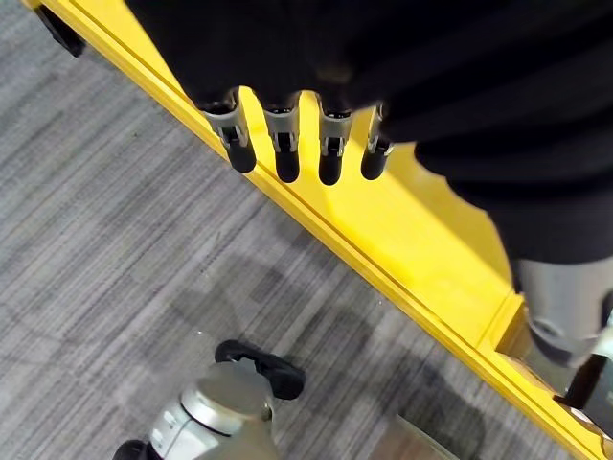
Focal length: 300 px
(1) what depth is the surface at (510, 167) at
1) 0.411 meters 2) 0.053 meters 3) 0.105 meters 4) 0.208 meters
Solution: 2
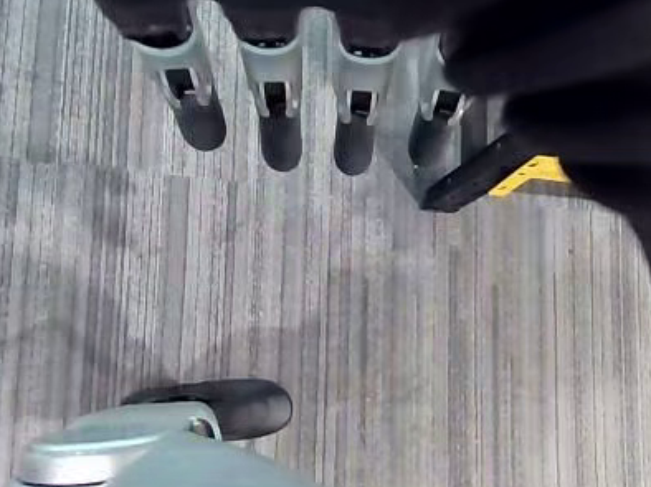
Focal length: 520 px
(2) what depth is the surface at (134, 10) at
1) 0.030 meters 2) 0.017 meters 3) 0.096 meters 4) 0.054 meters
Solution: 3
